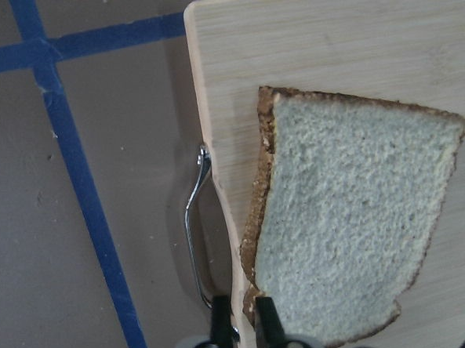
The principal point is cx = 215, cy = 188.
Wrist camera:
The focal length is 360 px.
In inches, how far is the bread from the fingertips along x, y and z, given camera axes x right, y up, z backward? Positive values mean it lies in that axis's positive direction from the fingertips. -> 2.1, 2.6, -0.5
